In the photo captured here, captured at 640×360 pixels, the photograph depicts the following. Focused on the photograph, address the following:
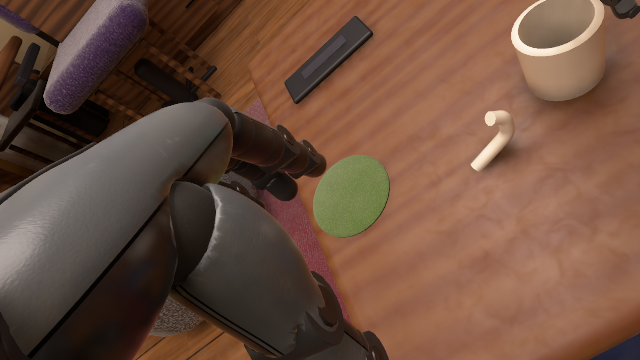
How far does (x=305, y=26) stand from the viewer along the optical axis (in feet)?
3.078

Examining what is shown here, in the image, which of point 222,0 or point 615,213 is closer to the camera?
point 615,213

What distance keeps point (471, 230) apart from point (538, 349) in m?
0.150

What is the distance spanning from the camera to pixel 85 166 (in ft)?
0.245

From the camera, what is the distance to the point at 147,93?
83.34 inches

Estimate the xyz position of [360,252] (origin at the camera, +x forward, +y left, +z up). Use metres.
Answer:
(0.571, -0.062, -0.111)

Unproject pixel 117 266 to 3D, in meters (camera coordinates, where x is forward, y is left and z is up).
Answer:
(0.062, 0.034, -0.014)

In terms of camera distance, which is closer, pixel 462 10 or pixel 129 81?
pixel 462 10

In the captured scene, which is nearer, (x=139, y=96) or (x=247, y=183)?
(x=247, y=183)

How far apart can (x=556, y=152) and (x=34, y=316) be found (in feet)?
1.750

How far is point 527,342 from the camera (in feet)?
1.318

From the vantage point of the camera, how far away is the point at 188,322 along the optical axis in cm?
119.2

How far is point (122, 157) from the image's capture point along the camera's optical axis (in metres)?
0.080

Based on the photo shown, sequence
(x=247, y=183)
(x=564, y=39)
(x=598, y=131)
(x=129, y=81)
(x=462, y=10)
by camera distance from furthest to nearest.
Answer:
1. (x=129, y=81)
2. (x=247, y=183)
3. (x=462, y=10)
4. (x=564, y=39)
5. (x=598, y=131)

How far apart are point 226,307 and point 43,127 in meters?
3.583

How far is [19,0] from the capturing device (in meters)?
1.667

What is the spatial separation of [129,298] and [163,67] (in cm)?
267.6

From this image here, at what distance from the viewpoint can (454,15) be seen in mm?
658

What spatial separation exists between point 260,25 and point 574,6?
182.2cm

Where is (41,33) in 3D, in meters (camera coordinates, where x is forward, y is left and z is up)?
(2.105, 1.576, 0.829)

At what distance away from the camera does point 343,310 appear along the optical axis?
1.005m

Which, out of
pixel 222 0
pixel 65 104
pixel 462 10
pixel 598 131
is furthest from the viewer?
pixel 222 0

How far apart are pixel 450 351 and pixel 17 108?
10.200ft
